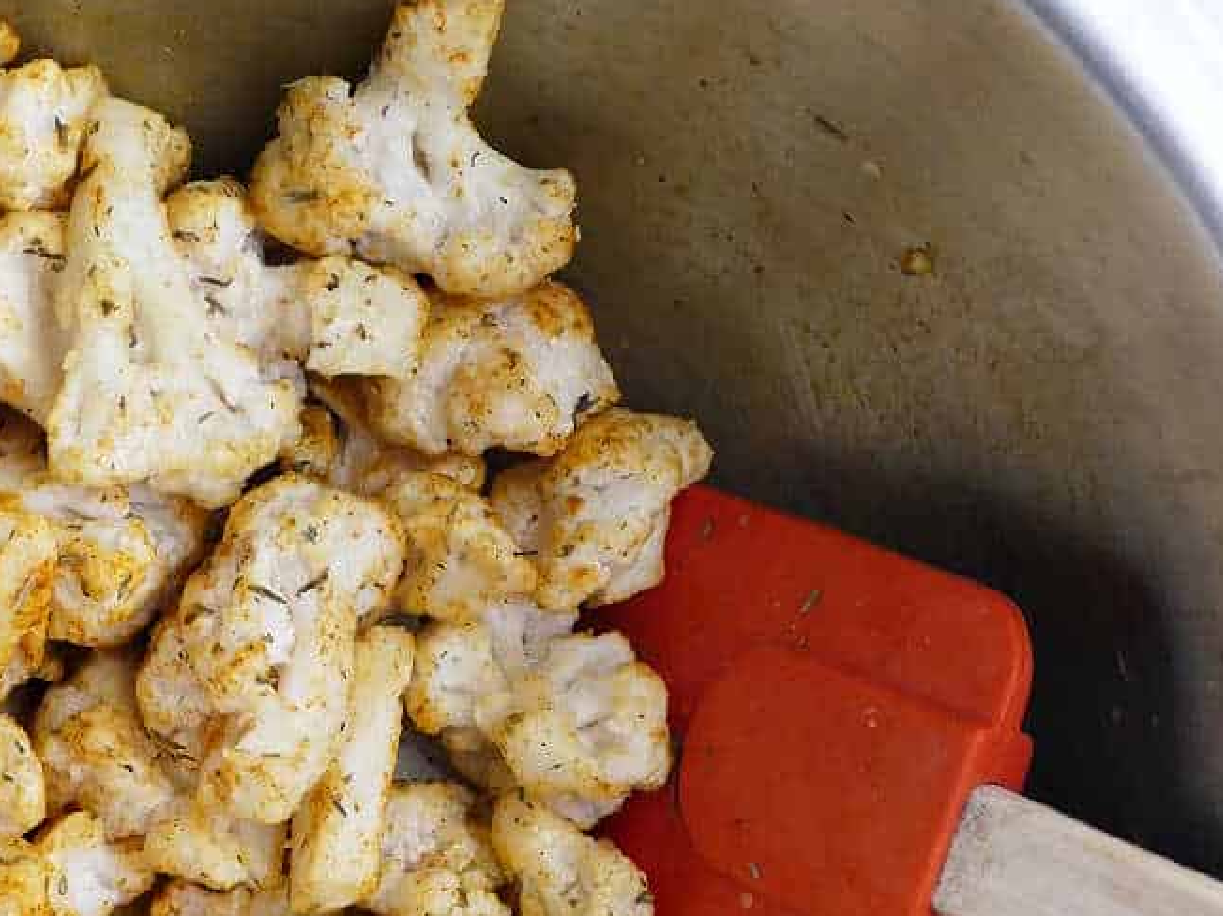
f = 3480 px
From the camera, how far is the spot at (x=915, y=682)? approx. 40.6 centimeters
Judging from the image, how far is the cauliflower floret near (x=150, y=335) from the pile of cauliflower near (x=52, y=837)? approx. 6.1 centimeters
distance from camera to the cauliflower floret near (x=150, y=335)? approx. 40.7 centimeters
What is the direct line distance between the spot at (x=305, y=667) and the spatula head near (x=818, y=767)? approx. 6.2 centimeters
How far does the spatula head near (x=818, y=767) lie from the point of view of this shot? approx. 41.1 centimeters
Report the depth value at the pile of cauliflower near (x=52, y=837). approx. 41.9 centimeters
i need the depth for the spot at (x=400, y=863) approx. 42.8 centimeters
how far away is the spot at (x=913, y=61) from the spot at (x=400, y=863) approx. 11.3 centimeters
